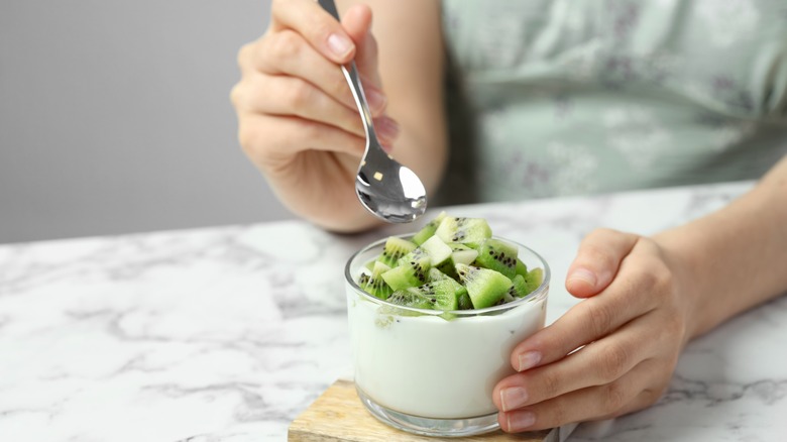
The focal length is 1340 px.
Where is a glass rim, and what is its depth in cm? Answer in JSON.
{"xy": [431, 312], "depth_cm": 63.1}
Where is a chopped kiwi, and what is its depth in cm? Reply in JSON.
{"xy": [449, 269], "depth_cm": 65.9}
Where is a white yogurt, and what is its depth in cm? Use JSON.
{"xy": [436, 348], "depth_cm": 64.0}
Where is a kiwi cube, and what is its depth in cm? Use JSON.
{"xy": [463, 230], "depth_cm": 68.6}
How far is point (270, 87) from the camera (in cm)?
81.7
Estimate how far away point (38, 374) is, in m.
0.750
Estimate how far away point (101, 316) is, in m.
0.826
